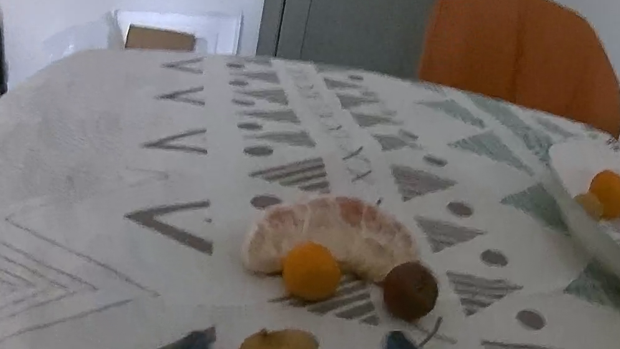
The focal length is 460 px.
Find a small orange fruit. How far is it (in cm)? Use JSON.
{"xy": [312, 275], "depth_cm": 19.5}
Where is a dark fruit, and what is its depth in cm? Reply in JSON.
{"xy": [409, 286], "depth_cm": 19.6}
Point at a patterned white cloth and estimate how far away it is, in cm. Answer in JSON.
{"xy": [77, 232], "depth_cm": 20.4}
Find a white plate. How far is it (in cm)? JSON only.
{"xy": [576, 159], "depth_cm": 33.2}
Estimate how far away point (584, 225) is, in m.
0.248
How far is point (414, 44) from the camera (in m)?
1.649
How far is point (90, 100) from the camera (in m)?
0.329
